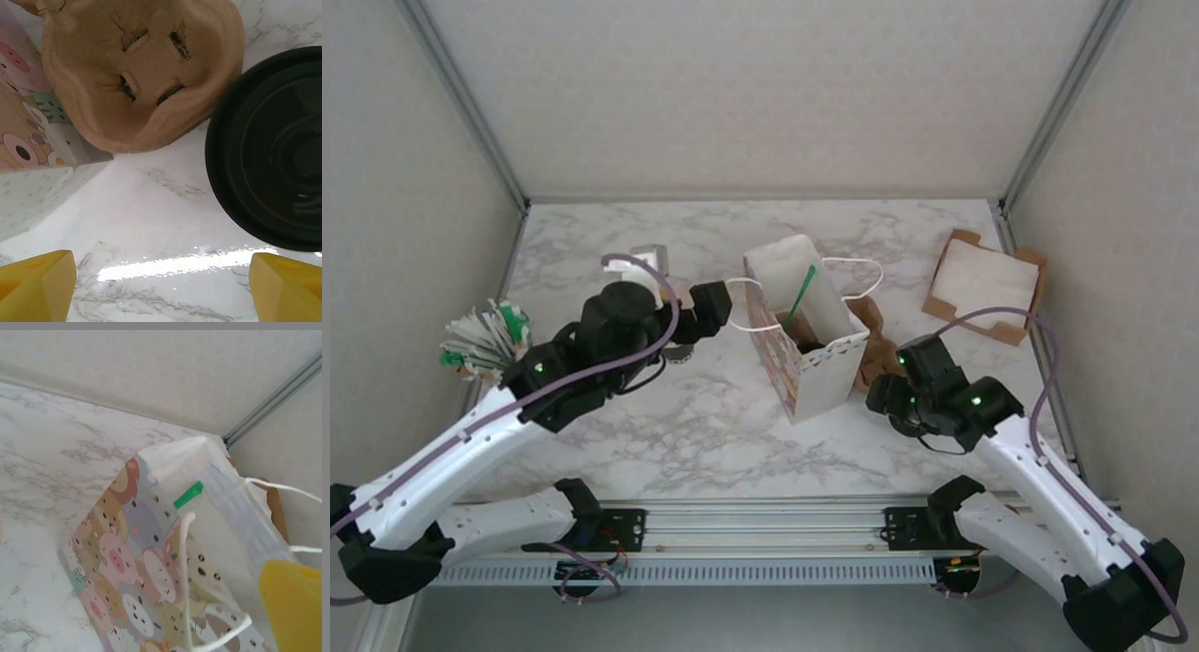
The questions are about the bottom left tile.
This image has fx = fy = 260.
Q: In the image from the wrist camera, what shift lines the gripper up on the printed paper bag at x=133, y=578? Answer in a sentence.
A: To face the printed paper bag at x=133, y=578 head-on, the hand should translate 0.5 centimetres right and 14.1 centimetres down.
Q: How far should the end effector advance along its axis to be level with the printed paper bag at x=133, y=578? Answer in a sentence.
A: Looking down the gripper's axis, the fingertips are behind the printed paper bag at x=133, y=578 by 12.3 centimetres.
